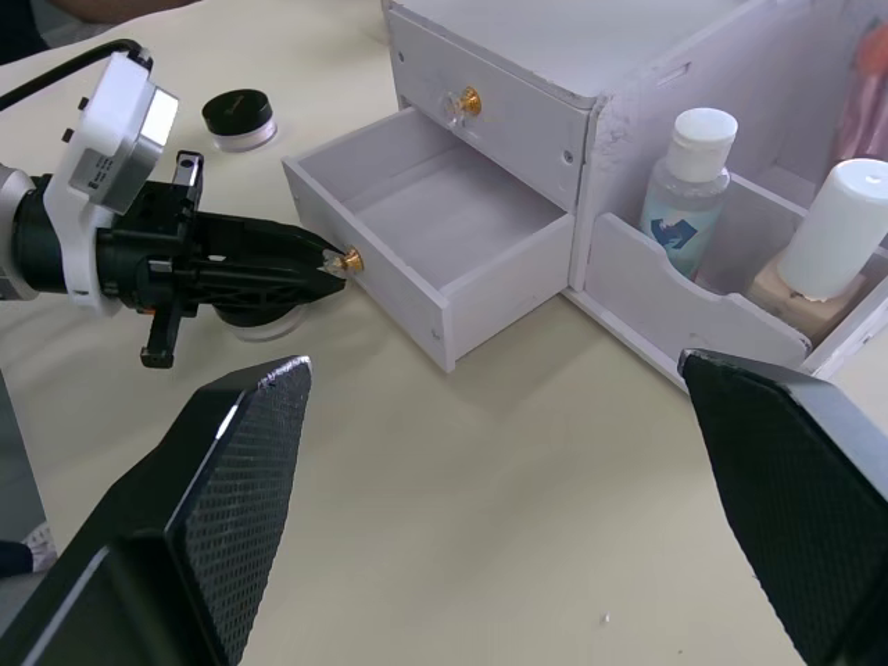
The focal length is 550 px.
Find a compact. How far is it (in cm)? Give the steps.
Location: (239, 117)
Edge pixels: (210, 130), (271, 110)
Apparent size = √((271 − 210)² + (130 − 110)²) = 64 px
True size ≈ 4.9 cm
Distance from the camera = focal length × true size / apparent size = 550 × 4.9 / 64 = 42.1 cm
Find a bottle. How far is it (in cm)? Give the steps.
Location: (691, 179)
Edge pixels: (666, 253), (714, 110)
Apparent size = √((714 − 666)² + (253 − 110)²) = 151 px
True size ≈ 6.0 cm
Distance from the camera = focal length × true size / apparent size = 550 × 6.0 / 151 = 21.9 cm
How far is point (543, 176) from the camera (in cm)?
25.2
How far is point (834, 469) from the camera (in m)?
0.063
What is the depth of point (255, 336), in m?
0.301
